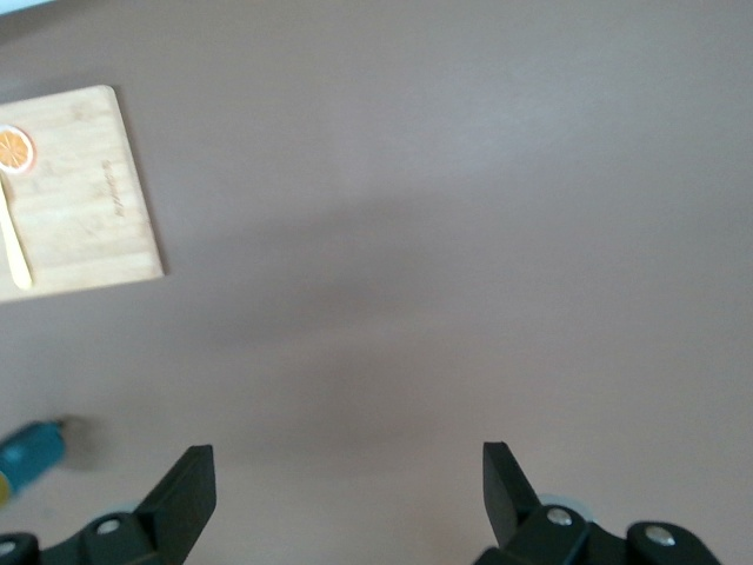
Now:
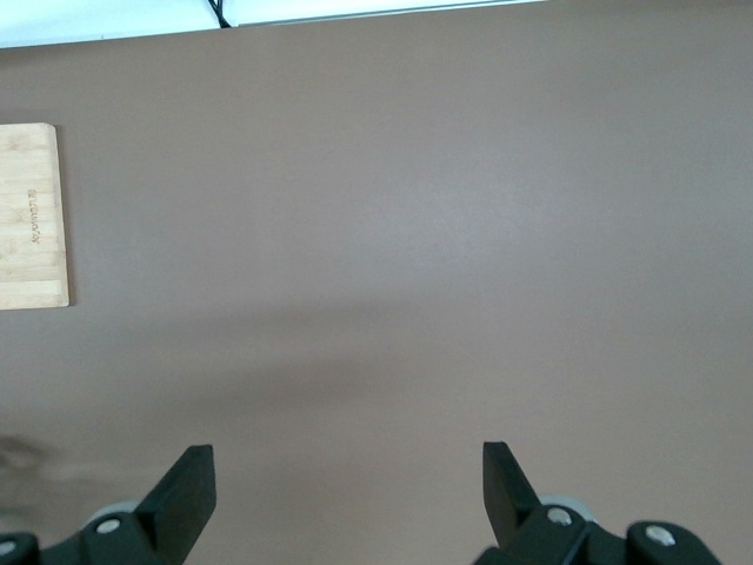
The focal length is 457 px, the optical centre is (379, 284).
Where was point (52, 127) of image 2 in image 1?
[110, 89]
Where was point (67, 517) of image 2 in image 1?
hidden
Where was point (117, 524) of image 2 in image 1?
on the gripper
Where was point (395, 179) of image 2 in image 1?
[491, 97]
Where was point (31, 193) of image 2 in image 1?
[105, 164]
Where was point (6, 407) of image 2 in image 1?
[126, 376]
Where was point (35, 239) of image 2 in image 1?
[119, 212]
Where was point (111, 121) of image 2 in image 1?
[169, 73]
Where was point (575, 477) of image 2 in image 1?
[701, 399]
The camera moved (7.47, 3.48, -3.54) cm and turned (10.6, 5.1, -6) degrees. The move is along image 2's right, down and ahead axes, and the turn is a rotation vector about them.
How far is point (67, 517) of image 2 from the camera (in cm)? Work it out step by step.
In image 1: hidden, so can't triangulate
Depth by eye ≈ 62.2 cm
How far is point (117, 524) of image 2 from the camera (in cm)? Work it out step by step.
In image 1: it moves with the camera, so can't triangulate
Depth by eye ≈ 10.5 cm
